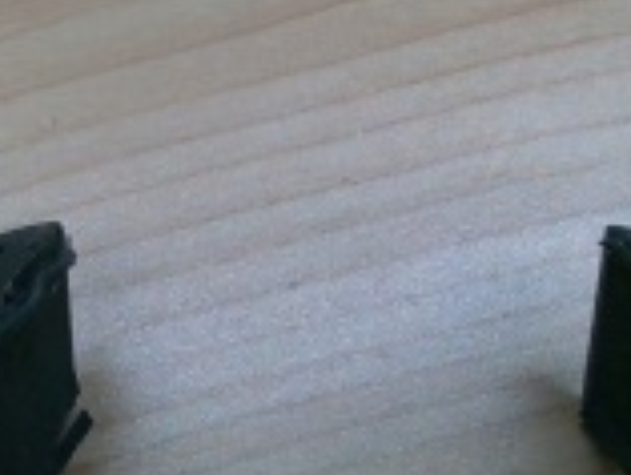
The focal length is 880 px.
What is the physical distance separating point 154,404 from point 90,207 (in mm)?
36

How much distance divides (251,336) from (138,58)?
0.064 m

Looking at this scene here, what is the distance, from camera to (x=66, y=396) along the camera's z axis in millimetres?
98

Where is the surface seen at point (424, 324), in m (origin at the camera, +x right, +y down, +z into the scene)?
(0.018, 0.015, 0.151)

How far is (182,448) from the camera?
0.136 meters

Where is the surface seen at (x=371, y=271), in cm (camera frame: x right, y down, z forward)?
(1.0, 0.6, 15.5)

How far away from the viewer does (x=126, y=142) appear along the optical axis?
0.158 meters

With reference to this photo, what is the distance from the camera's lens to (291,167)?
166mm

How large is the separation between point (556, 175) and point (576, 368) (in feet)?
0.136

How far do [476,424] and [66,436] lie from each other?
65 mm

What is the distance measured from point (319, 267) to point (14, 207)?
2.12 inches

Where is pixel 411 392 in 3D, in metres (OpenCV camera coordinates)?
(0.015, 0.025, 0.145)

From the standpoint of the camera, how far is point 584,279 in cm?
16.6

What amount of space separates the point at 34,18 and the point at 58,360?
0.334 ft

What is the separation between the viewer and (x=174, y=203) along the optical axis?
152 millimetres

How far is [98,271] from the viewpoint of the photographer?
14.6cm

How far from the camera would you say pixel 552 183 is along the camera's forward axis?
176 mm

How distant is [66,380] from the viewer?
98 mm
